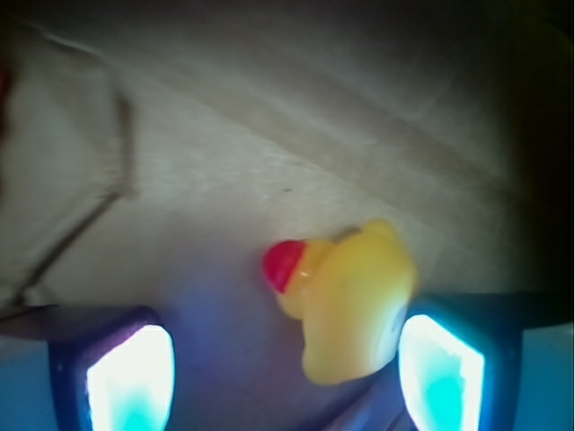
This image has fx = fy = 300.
What distance is point (159, 59) from the camera at? A rough figure will do.
Answer:
I'd estimate 0.08 m.
depth from camera for point (158, 32)
A rough figure will do.
Answer:
It's about 0.08 m away.
Say whether point (222, 83) is located less than 0.05 m from the camera that shot this.
Answer:
No.
How far back from the lens is point (165, 191)? A rough figure will do.
Answer:
Around 0.08 m.
distance camera point (233, 136)
A rough figure will do.
Answer:
That's 0.08 m.
So how far away from us is point (57, 52) in this picture? A rough figure will do.
Answer:
Its depth is about 0.07 m.
I'd like the distance from the camera to point (216, 102). A rough figure will do.
Answer:
I'd estimate 0.08 m.
